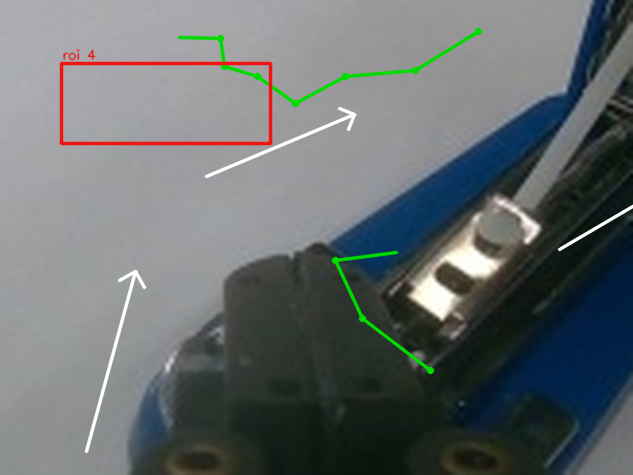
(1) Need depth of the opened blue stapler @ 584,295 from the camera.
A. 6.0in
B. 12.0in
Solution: A
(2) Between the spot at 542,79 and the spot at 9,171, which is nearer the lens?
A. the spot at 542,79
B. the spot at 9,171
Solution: B
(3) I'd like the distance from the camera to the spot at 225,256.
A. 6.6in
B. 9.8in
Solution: A
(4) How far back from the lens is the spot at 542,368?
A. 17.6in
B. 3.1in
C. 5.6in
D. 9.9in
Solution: C
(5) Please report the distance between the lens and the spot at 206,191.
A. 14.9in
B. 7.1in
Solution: B
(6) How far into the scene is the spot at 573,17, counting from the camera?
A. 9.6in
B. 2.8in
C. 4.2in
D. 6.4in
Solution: A
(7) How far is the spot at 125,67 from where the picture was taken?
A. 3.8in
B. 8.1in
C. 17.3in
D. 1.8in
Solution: B
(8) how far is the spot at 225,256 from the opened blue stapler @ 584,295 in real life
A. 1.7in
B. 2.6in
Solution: B
